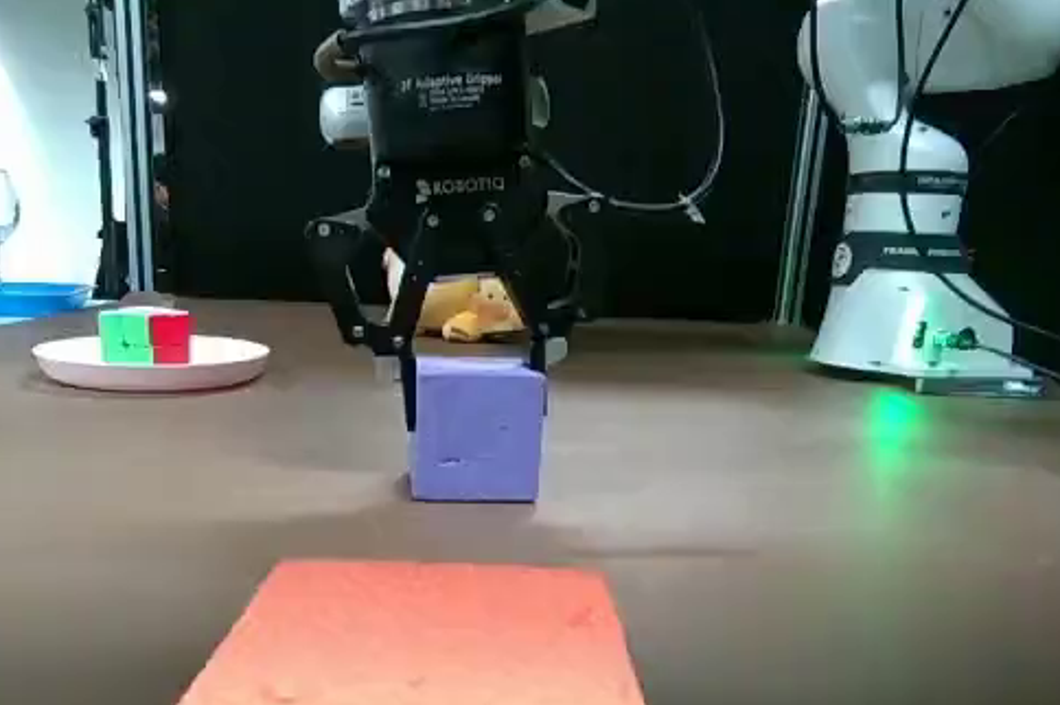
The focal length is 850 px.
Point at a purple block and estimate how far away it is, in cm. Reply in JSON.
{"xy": [480, 434], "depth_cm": 39.4}
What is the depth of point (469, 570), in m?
0.153
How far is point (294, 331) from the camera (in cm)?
104.9
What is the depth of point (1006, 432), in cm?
64.4
